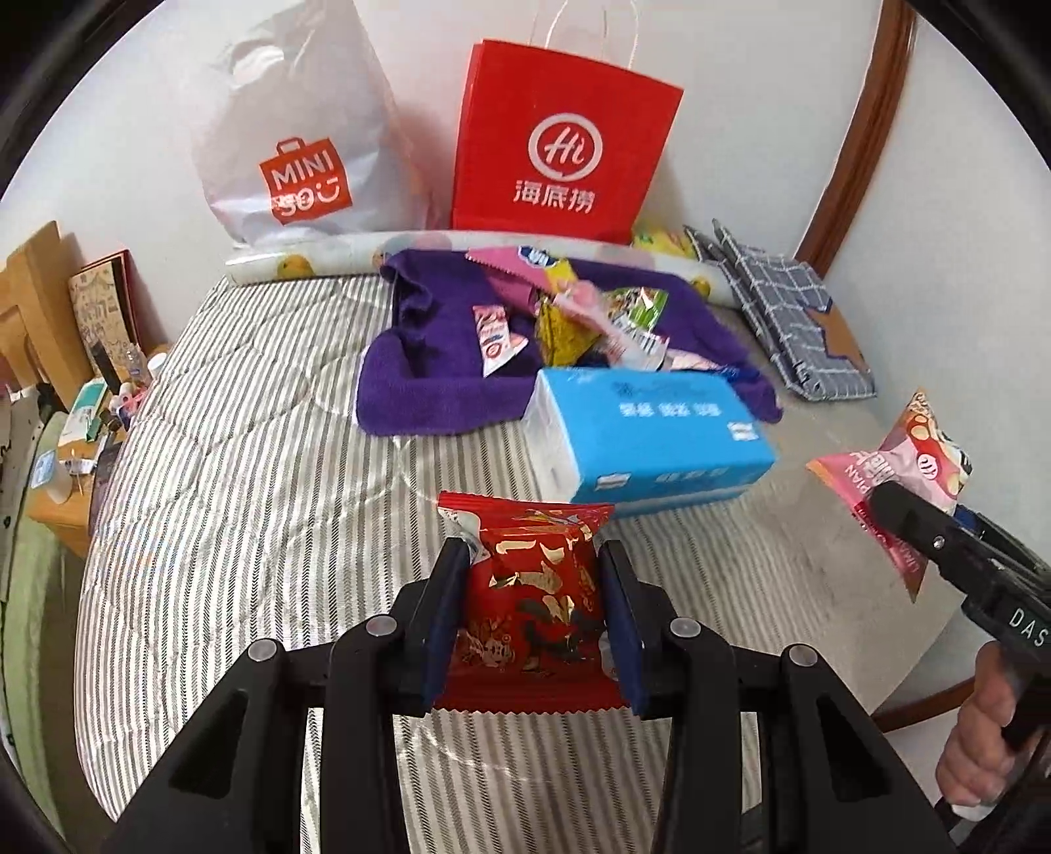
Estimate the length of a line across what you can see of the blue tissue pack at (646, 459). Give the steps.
Real size ≈ 9.3 cm
Endpoints: (646, 512), (648, 370)
Apparent size = √((648 − 646)² + (512 − 370)²) = 142 px
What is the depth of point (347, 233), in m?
0.356
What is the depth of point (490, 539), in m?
0.110
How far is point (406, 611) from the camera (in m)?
0.082
